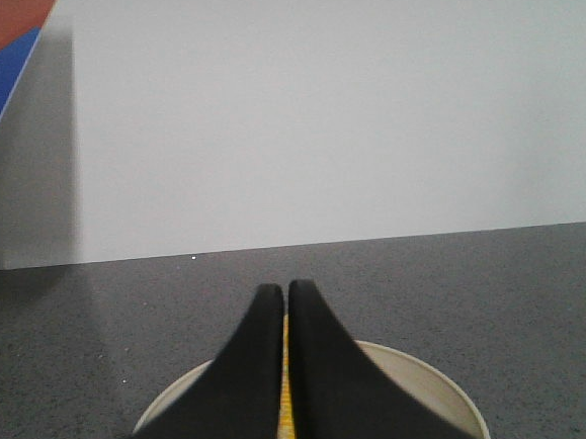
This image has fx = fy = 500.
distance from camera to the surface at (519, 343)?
41.8 centimeters

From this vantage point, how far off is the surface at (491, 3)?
63.4 centimeters

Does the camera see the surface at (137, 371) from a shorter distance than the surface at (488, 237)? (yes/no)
Yes

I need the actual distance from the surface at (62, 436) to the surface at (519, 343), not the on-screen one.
34.8 centimeters

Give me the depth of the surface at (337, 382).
7.2 centimeters

